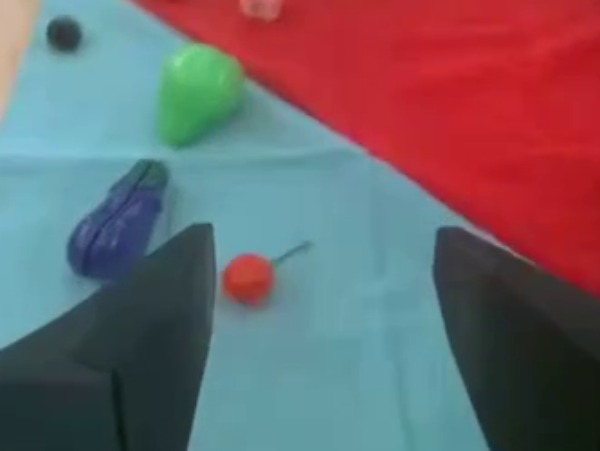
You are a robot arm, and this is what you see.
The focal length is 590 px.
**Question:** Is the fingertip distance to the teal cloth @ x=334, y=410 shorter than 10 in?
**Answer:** Yes.

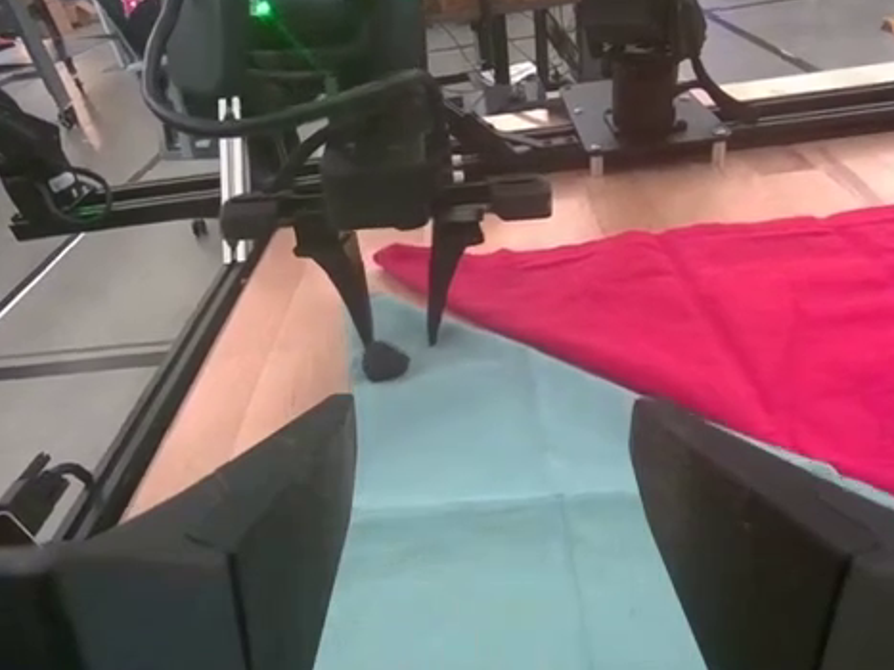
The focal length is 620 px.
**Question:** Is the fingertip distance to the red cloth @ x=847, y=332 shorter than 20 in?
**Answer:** Yes.

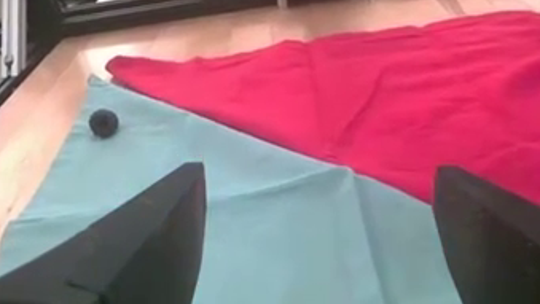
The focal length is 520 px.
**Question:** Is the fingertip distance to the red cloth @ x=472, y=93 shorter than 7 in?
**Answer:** No.

